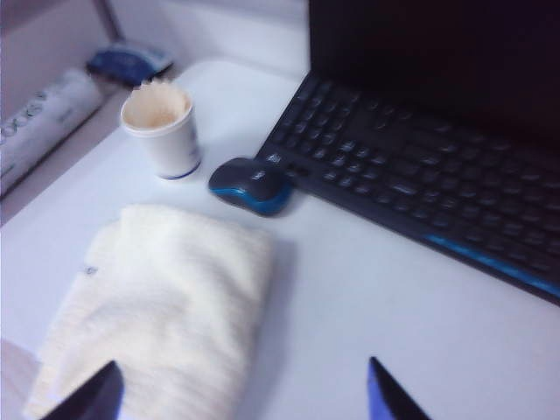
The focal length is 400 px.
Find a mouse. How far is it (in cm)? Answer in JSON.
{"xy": [250, 185], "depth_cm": 40.9}
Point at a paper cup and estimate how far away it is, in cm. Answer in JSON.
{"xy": [162, 131], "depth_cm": 39.3}
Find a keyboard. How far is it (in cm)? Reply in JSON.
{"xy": [421, 188], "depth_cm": 39.7}
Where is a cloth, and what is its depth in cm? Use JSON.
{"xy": [162, 307], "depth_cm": 32.8}
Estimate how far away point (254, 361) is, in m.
0.336
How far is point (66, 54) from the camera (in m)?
0.656
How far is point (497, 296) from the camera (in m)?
0.356
